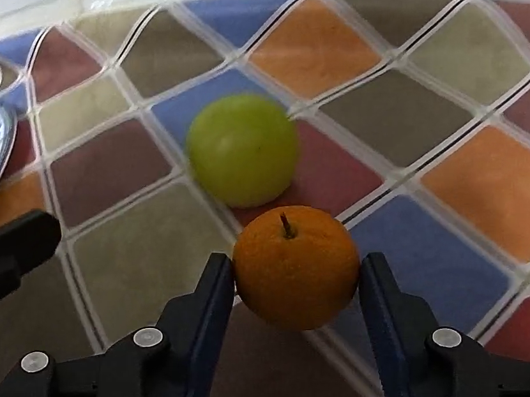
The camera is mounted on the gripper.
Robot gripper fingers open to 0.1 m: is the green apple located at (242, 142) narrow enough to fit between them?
yes
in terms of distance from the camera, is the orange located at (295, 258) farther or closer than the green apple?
closer
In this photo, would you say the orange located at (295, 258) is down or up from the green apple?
down
